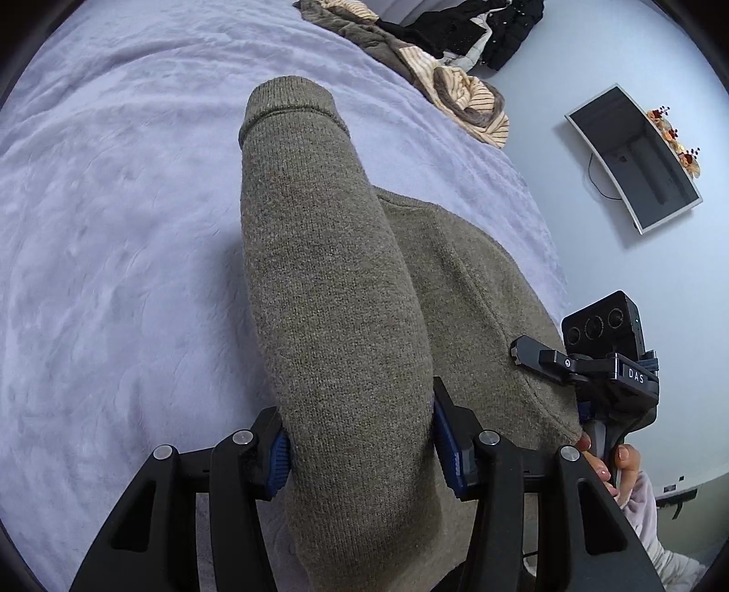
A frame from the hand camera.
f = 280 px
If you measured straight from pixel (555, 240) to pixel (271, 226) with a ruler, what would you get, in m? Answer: 1.534
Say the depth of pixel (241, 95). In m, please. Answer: 0.249
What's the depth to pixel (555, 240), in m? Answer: 1.196
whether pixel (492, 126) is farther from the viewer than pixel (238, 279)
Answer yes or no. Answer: Yes.
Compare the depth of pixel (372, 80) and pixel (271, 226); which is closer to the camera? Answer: pixel (271, 226)
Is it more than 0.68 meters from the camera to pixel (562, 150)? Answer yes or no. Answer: Yes.
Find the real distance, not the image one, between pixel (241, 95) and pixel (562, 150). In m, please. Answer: 1.574
